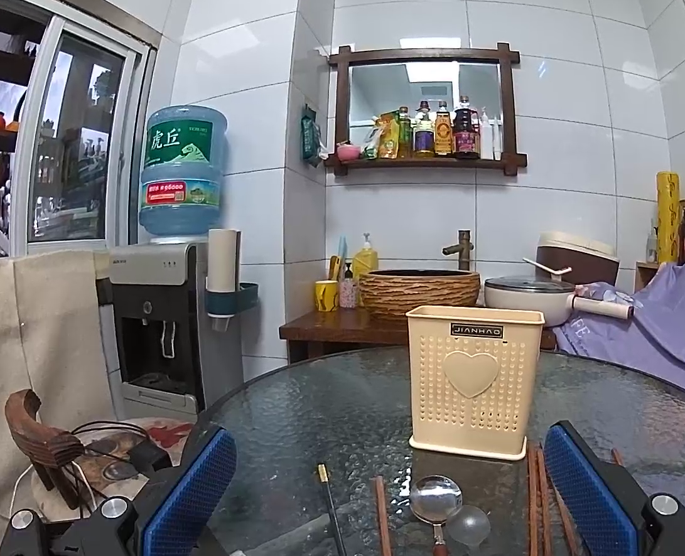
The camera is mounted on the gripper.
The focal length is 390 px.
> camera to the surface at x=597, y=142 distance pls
123.5 cm
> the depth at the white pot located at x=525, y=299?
94.7 cm
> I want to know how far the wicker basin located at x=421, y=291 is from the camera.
103.9 cm
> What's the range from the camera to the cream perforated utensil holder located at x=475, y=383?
36.1 cm
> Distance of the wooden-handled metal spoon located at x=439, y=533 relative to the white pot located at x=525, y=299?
82.6 cm
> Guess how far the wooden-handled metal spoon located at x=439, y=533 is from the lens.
24.9 cm
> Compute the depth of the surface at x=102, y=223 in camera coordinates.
106.3 cm
